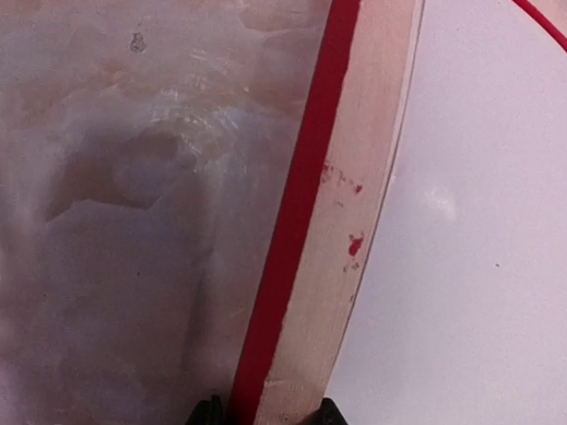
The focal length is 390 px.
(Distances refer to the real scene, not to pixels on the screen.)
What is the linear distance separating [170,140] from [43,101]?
0.03 meters

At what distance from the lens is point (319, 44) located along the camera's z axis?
101 mm

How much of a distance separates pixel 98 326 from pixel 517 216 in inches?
5.59

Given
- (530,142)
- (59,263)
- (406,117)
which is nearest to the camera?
(59,263)

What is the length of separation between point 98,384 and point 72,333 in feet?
0.05

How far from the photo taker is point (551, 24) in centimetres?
13.7

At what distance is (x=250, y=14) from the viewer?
0.09 metres

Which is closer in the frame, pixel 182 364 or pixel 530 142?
pixel 182 364

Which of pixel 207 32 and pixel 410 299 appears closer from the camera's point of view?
pixel 207 32

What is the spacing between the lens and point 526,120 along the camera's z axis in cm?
12.8

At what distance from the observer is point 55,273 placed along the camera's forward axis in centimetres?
8.0

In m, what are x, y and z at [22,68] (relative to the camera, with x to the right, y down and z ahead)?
(-0.063, -0.036, 0.075)

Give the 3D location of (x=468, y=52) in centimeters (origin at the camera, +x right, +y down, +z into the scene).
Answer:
(6.5, -5.6, 11.8)

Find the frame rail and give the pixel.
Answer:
[356, 180]

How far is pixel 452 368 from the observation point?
0.393 ft

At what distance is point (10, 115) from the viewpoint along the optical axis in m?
0.07

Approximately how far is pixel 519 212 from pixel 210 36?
122 millimetres

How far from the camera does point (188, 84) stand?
0.293 ft
